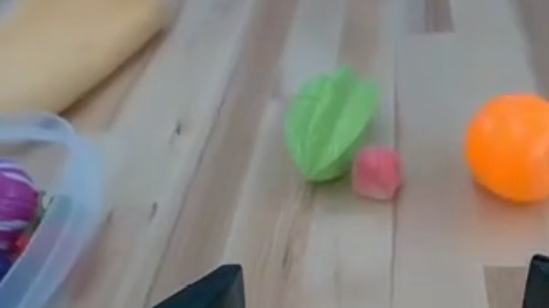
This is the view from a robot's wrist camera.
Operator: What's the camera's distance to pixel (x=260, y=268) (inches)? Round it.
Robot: Maybe 11 inches.
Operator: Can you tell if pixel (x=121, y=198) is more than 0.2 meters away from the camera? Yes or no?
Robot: yes
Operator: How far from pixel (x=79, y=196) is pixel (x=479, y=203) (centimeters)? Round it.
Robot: About 21 centimeters apart.
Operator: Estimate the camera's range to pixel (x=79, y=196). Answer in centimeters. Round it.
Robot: Around 28 centimeters.
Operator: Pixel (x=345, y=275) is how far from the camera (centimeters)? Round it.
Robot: It's about 27 centimeters away.
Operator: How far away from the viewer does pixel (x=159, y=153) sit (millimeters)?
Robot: Depth: 373 millimeters.
